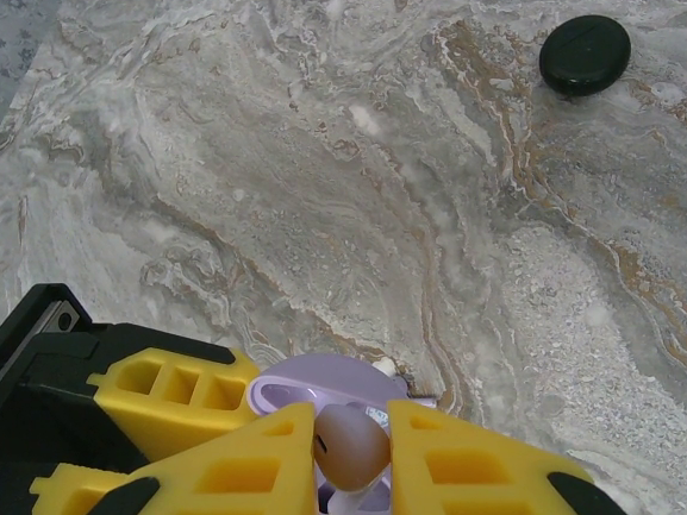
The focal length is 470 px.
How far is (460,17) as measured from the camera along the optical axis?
0.33 m

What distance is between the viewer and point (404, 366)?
289 mm

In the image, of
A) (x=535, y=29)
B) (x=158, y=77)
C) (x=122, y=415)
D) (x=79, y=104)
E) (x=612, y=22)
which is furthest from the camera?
(x=79, y=104)

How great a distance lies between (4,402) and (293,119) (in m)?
0.29

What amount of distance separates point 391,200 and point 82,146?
13.05 inches

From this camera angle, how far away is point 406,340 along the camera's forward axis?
0.29 m

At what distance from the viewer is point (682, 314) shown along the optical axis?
0.24 meters

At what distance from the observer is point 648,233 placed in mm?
252

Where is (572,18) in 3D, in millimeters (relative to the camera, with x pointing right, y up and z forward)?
(148, 155, 295)

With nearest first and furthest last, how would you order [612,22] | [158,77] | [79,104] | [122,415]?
[122,415], [612,22], [158,77], [79,104]

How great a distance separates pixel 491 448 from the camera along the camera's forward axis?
0.231ft

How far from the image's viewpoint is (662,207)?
252 millimetres

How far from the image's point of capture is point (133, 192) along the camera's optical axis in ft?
1.36

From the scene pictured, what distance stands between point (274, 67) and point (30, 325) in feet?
0.98

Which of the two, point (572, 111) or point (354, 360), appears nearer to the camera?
point (354, 360)

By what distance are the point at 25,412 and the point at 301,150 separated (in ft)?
0.87

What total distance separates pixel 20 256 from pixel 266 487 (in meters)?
0.49

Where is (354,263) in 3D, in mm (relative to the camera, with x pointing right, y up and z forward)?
(7, -4, 317)

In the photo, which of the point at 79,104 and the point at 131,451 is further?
the point at 79,104

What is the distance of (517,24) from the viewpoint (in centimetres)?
30.8

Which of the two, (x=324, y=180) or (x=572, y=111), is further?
(x=324, y=180)

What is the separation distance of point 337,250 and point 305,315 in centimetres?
5.0

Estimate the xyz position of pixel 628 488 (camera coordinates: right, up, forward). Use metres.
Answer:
(0.143, -0.116, 0.232)
